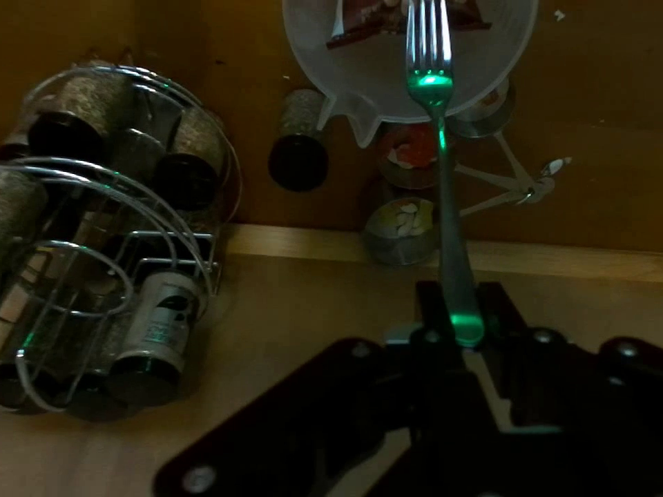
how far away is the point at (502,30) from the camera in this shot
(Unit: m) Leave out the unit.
0.298
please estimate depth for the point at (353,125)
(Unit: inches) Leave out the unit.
13.3
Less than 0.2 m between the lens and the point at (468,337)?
yes
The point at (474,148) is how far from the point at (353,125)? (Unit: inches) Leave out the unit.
6.6
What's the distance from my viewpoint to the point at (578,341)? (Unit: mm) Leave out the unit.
467
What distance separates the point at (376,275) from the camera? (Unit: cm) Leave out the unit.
51.3
